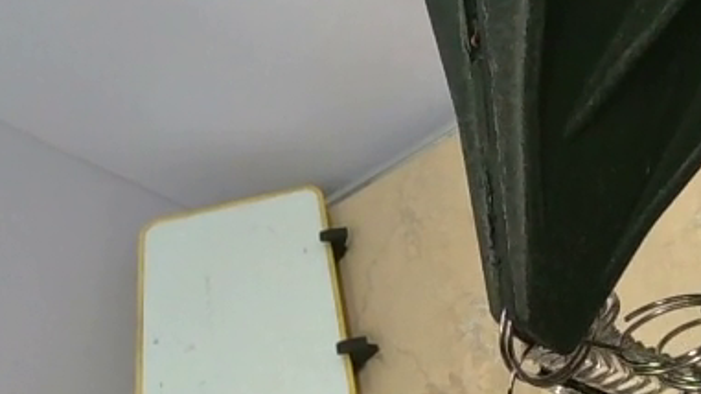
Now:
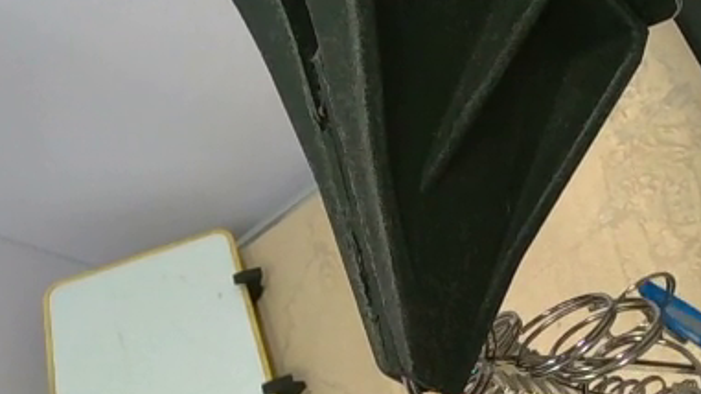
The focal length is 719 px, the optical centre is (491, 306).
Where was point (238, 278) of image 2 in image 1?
[323, 236]
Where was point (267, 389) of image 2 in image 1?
[341, 348]
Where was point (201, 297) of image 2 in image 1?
[287, 250]
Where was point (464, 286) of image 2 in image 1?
moved
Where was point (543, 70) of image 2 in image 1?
moved
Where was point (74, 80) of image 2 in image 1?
[192, 26]
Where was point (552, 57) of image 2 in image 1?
moved
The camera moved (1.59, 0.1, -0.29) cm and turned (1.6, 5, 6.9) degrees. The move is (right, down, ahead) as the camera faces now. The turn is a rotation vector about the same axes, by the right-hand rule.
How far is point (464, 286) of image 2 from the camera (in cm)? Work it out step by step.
Match in image 1: it moved, so can't triangulate
Depth ≈ 12.6 cm
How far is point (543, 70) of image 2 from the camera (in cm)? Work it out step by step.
Match in image 1: it moved, so can't triangulate
Depth ≈ 13.4 cm
